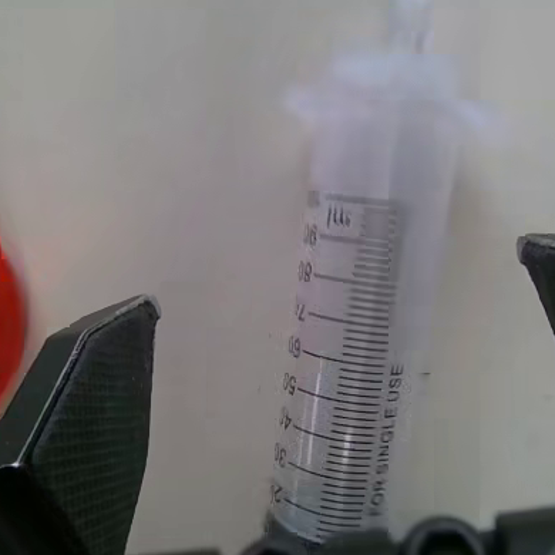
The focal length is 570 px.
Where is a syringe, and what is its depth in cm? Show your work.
Position in the image: (369, 295)
Edges: (304, 249), (441, 259)
Size in the image = √((441 − 304)² + (259 − 249)²) = 137 px
Actual size ≈ 3.3 cm
Distance from the camera = focal length × actual size ÷ size in the image = 570 × 3.3 ÷ 137 = 13.7 cm
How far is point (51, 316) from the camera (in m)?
0.17
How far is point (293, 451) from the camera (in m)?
0.13
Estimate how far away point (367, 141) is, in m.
0.13
